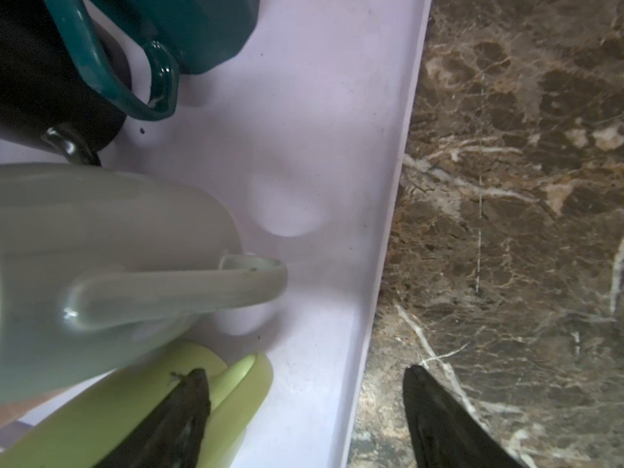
Q1. Is the pixel column number of the green mug at (189, 34) higher than that of the image's centre column?
a) no
b) yes
A1. a)

Q2. If the green mug at (189, 34) were knocked directly away from the black mug at (13, 91), would it slide toward the left or right edge of the picture?
a) right
b) left
A2. a)

Q3. Pushing the white mug at (83, 259) rightward: does that bring it nearer the image centre?
a) yes
b) no
A3. a)

Q4. At a constant speed, which of the white mug at (83, 259) or the black mug at (13, 91) would the camera reach later if heading straight for it?
a) the white mug
b) the black mug
A4. b)

Q5. Pick true or false: in the wrist camera view, the gripper is to the right of the white mug at (83, 259).
a) false
b) true
A5. b)

